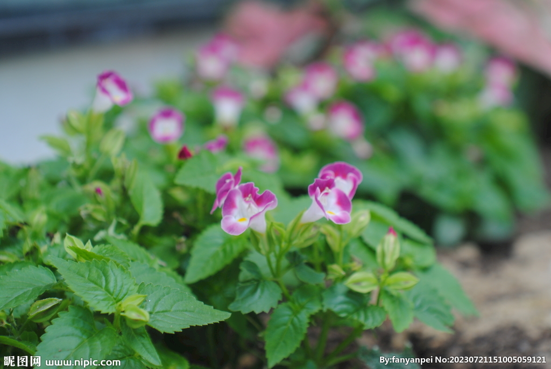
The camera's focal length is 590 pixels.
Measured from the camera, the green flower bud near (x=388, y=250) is 32.2 centimetres away.
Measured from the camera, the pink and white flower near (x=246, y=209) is 29.1 centimetres away.
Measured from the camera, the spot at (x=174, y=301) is 27.8 centimetres away.
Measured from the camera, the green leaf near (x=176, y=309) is 27.7 centimetres away.
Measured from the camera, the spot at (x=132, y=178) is 34.4 centimetres away.
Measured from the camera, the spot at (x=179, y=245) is 34.7 centimetres away.
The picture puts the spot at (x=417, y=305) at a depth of 31.9 centimetres.
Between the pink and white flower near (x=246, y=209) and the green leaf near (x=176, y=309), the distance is 5.8 centimetres.
